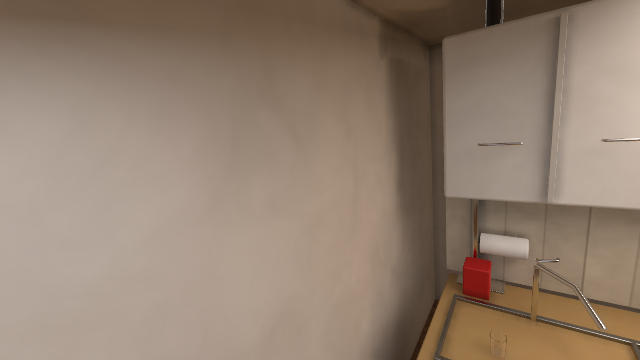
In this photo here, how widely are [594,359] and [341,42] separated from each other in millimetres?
1775

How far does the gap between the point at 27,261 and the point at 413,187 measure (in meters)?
2.151

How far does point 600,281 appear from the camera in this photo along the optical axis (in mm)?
1440

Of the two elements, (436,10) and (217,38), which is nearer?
(217,38)

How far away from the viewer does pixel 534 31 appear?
1.235m

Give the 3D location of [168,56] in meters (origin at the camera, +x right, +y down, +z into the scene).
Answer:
(-0.352, -0.287, 0.630)

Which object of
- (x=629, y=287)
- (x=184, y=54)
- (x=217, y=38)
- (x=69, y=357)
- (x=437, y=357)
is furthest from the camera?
(x=629, y=287)

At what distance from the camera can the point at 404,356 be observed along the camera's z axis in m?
2.170

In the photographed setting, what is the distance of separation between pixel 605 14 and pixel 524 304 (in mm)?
1436

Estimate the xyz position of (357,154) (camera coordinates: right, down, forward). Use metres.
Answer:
(0.194, -0.132, 1.402)

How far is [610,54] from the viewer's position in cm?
112.1

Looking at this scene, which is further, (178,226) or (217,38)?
(217,38)

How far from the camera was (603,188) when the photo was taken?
1230 millimetres

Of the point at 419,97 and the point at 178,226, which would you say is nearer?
the point at 178,226

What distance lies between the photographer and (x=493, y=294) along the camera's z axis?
1628 millimetres

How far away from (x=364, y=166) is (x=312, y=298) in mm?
717

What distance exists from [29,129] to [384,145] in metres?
1.524

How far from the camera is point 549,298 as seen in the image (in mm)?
1545

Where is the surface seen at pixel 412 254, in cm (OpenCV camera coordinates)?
(76.7, 61.8, 224.7)

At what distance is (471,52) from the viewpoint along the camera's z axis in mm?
1389

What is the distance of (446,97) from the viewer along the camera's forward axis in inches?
59.22

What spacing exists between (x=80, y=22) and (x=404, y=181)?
188.1cm

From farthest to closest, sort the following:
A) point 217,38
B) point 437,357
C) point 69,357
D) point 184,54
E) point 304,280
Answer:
point 437,357 → point 304,280 → point 217,38 → point 184,54 → point 69,357
